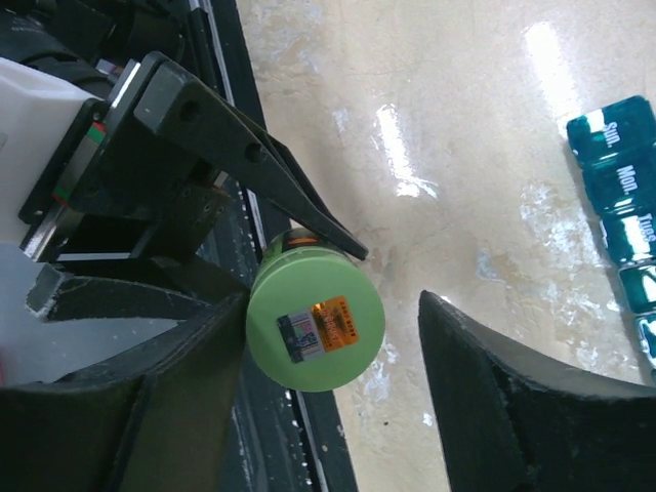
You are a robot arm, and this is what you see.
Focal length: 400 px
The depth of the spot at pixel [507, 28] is 26.6cm.
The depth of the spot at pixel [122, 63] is 35.7cm.
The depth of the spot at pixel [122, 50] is 34.9cm.
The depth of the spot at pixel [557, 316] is 25.1cm.
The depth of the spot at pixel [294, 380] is 14.1cm.
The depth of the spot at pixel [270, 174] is 16.6cm.
